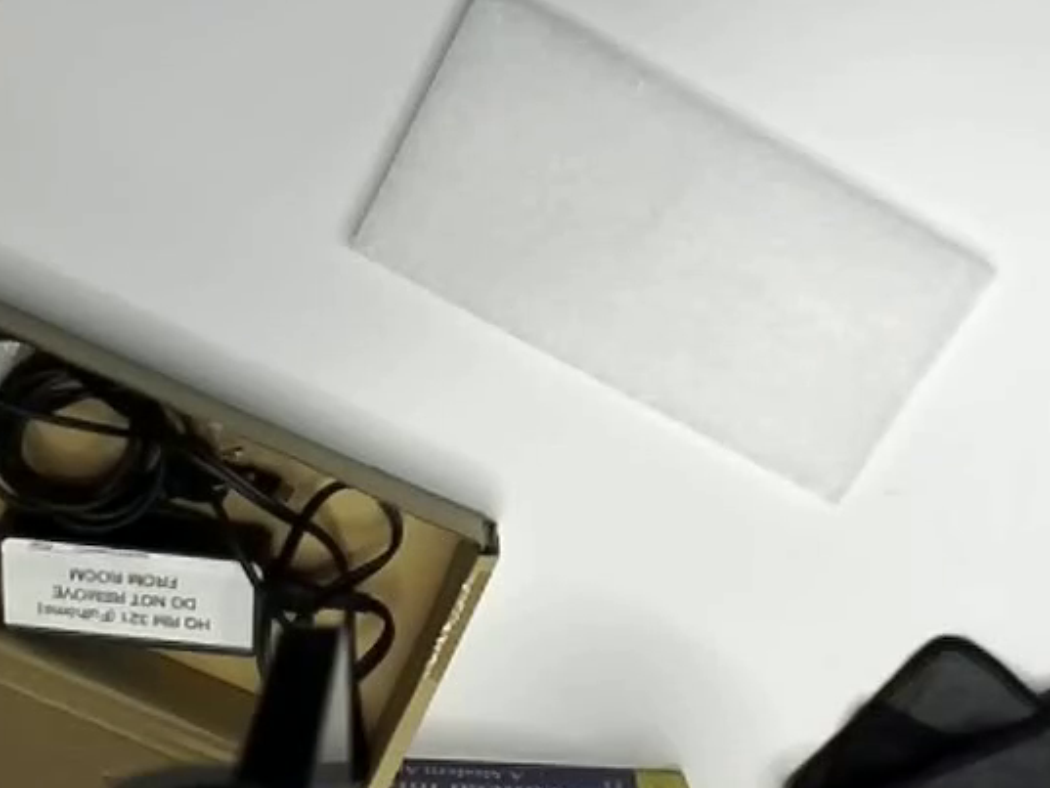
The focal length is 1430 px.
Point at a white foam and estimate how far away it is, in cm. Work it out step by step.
Location: (620, 223)
Edge pixels: (417, 111), (916, 381)
Size in the image = sqrt((916 - 417)^2 + (381 - 111)^2) = 567 px
True size ≈ 23.3 cm
Distance = focal length * true size / size in the image = 1430 * 23.3 / 567 = 58.8 cm
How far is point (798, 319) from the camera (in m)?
0.590
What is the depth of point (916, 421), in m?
0.603
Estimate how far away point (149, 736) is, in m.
0.601
